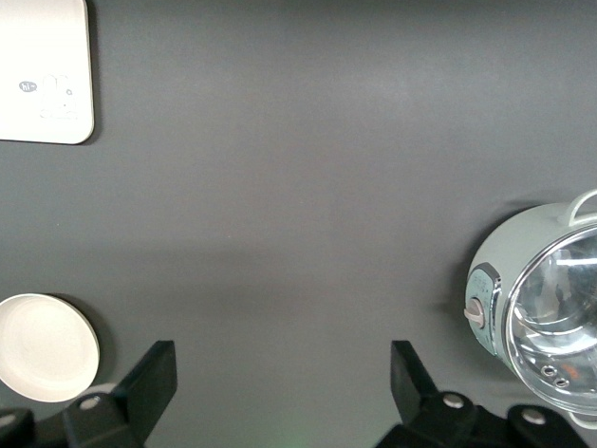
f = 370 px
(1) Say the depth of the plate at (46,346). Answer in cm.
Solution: 63.4 cm.
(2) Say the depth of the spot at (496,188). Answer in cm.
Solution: 52.5 cm.
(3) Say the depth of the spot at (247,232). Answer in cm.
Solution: 56.7 cm.
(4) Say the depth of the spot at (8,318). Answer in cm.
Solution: 62.1 cm.
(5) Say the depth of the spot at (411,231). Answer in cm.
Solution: 54.8 cm.
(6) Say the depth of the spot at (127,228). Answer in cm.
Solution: 58.1 cm.
